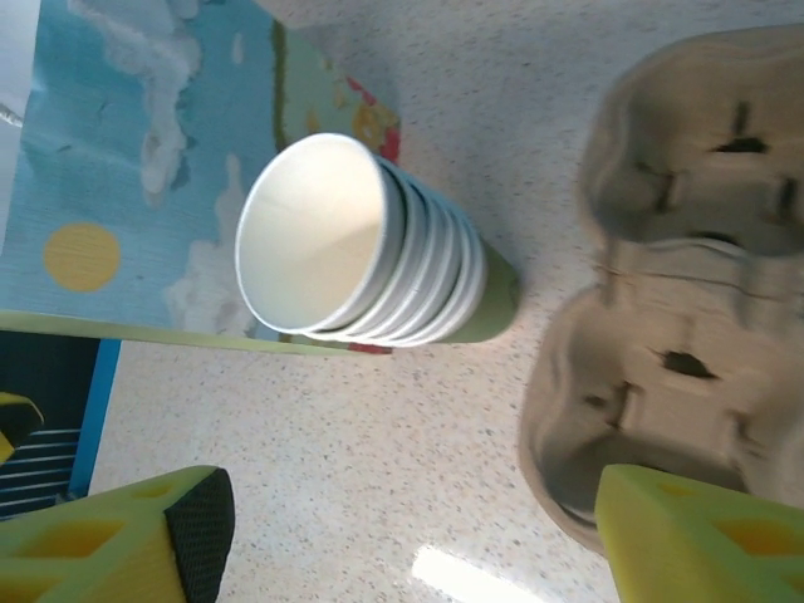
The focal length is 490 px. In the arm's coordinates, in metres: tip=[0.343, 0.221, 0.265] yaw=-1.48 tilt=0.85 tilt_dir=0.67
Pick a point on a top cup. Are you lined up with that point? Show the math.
Top cup: at (322, 219)
Going straight down, the gripper lands at: (592, 444)
Gap right in the image: about -0.108 m
Gap up in the image: about 0.111 m
Image right, in the arm's axes = (cos(yaw), sin(yaw)) = (cos(-1.48), sin(-1.48)) = (0.091, -0.996)
Image up, in the arm's axes = (-sin(yaw), cos(yaw)) = (0.996, 0.091)
Move = gap right * image right + gap up * image up = -0.108 * (0.091, -0.996) + 0.111 * (0.996, 0.091) = (0.101, 0.118) m
Target = tip + move = (0.343, 0.221) + (0.101, 0.118) = (0.444, 0.339) m
Distance to move = sqrt(0.101^2 + 0.118^2) = 0.155 m
Lined up (within 0.02 m)? 0.155 >= 0.02, so no
